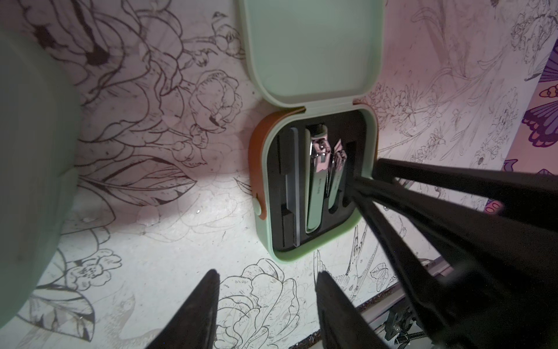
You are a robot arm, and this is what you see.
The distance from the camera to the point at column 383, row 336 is 14.0 in.
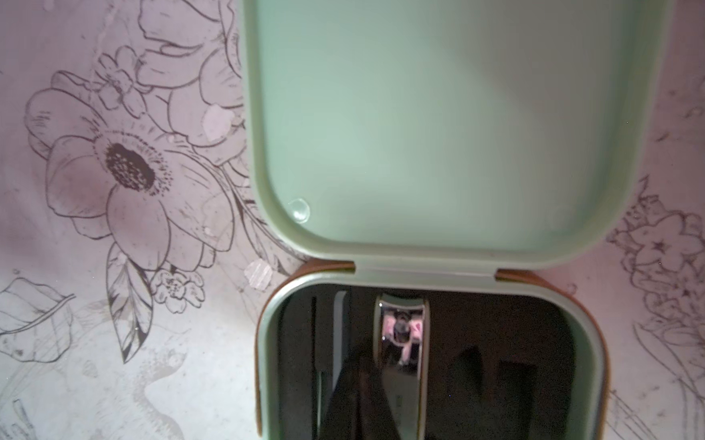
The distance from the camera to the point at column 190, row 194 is 4.4 in.
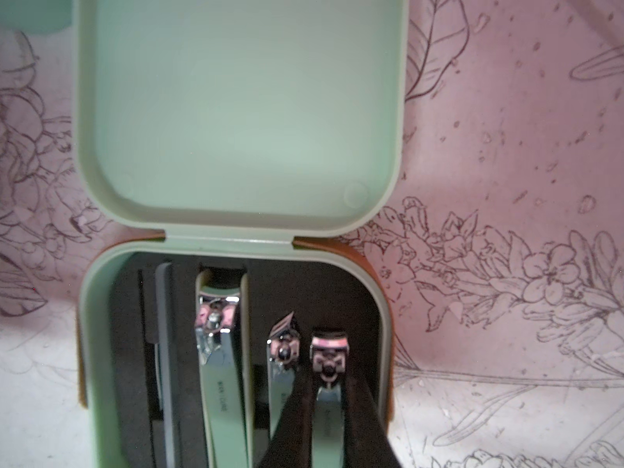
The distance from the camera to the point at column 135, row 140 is 3.8 in.
